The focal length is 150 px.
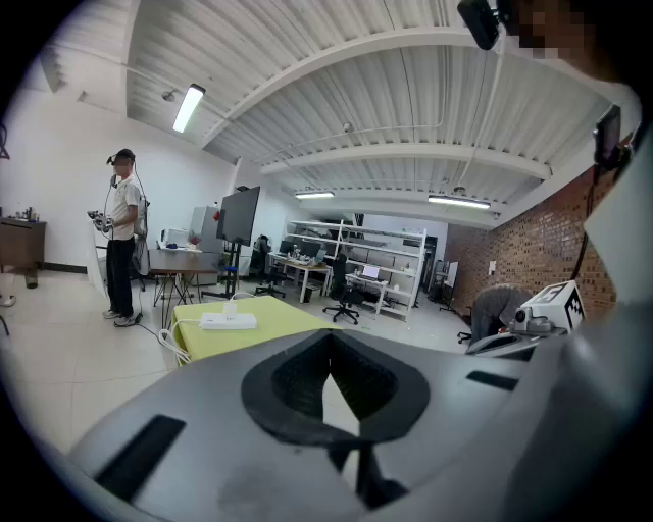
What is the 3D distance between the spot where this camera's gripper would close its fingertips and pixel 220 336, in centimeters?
57.1

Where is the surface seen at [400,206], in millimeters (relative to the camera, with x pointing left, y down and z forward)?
(-1845, -1292, 3570)

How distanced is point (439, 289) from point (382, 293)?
4.764 m

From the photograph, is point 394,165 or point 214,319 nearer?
point 214,319

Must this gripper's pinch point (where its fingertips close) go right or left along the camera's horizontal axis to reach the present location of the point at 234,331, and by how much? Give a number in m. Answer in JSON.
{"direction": "left", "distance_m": 0.371}

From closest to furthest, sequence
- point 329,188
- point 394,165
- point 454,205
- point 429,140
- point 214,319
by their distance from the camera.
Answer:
point 214,319
point 429,140
point 394,165
point 454,205
point 329,188

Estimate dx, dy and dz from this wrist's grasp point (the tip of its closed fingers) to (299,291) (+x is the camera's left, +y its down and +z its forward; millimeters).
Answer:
(694, 778, 3614)

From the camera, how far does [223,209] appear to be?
2.154m

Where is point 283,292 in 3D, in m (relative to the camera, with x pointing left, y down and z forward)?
(0.998, 0.785, 3.369)

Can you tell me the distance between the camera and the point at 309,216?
555.3 centimetres

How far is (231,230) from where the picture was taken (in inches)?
75.62

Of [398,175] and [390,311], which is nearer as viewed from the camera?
[398,175]

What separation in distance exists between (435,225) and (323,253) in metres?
5.959

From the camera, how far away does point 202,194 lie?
250.5cm

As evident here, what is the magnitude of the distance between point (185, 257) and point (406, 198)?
4.189 metres

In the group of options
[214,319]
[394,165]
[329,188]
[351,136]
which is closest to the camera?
[214,319]

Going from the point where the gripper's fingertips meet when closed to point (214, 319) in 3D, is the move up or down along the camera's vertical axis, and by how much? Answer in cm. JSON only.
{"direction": "down", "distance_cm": 19.0}

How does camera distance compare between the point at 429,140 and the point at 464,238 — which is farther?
the point at 464,238

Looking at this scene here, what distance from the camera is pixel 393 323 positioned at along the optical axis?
9.077 feet

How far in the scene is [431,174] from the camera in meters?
2.335

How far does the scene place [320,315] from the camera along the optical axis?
2.612 m

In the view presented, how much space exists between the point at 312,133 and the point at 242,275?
3.409m

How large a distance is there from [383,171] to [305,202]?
9.303ft

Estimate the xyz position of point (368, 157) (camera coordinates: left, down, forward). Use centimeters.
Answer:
(-65.7, -158.4, 214.2)

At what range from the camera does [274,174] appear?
12.341 ft

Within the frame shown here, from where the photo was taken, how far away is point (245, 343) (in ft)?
1.548

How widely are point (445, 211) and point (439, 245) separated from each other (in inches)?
152.72
